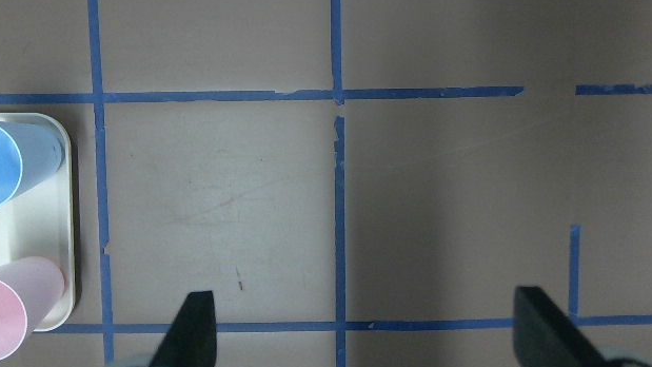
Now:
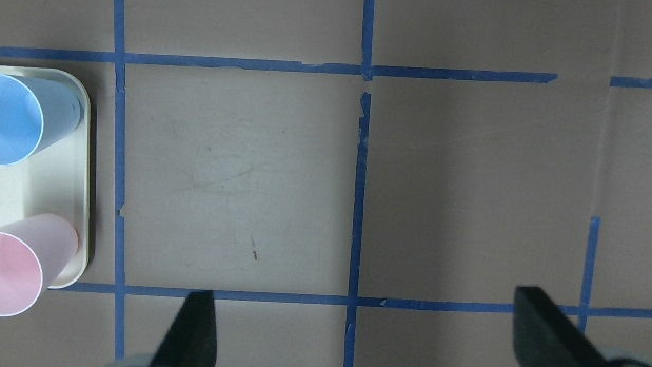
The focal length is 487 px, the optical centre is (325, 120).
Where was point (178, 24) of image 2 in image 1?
[153, 62]
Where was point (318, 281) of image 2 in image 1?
[305, 307]
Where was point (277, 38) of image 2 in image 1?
[249, 69]
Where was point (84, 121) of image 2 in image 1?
[66, 162]
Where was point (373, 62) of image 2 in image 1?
[344, 86]
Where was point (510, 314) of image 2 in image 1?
[502, 328]
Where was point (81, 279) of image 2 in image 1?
[68, 321]
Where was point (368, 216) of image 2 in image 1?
[350, 239]
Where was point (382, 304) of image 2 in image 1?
[371, 327]
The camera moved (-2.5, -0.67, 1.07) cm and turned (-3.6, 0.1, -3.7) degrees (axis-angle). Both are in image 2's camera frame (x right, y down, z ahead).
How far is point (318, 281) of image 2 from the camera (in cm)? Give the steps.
In image 1: (305, 307)
Lens distortion: small
Without the rotation = (305, 307) rotated by (3.6, -0.1, 3.7) degrees = (294, 271)
Shift in x = 294 - 318 = -24 px
Pixels from centre = 294 - 325 = -31 px
Depth = (focal length × move right - pixels from centre × move ahead) / shift = (487 × (-2.5) - (-31) × 1.07) / (-24) = (-1217.5 - (-33.17)) / (-24) = -1184.33 / (-24) = 49.3 cm
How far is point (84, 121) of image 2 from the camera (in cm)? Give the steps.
In image 1: (66, 162)
Lens distortion: small
Without the rotation = (66, 162) rotated by (3.6, -0.1, 3.7) degrees = (64, 115)
Shift in x = 64 - 84 = -20 px
Pixels from centre = 64 - 325 = -261 px
Depth = (focal length × move right - pixels from centre × move ahead) / shift = (487 × (-2.5) - (-261) × 1.07) / (-20) = (-1217.5 - (-279.27)) / (-20) = -938.23 / (-20) = 46.9 cm
